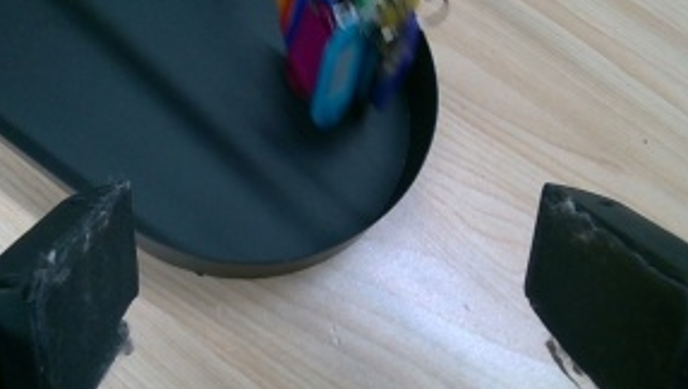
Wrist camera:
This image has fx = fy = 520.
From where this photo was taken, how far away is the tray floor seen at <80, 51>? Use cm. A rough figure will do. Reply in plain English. The tray floor seen at <80, 51> has a depth from the camera of 21 cm.
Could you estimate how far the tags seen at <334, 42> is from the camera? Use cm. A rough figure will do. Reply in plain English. The camera is separated from the tags seen at <334, 42> by 20 cm.
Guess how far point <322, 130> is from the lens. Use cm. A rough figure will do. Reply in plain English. The distance from the camera to point <322, 130> is 23 cm.
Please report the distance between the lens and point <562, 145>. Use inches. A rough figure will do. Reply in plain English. Seen from the camera, point <562, 145> lies at a depth of 10 in.
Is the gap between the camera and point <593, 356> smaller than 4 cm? No
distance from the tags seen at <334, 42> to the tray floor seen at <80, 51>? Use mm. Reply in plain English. The tray floor seen at <80, 51> lies at a distance from the tags seen at <334, 42> of about 112 mm.
